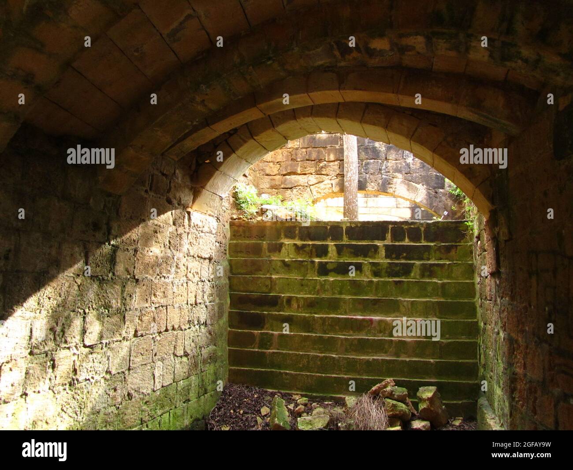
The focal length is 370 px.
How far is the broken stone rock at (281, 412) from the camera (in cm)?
372.9
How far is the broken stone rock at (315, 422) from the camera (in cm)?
369.9
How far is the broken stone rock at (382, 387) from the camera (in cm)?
394.3
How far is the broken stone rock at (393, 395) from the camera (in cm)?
379.7
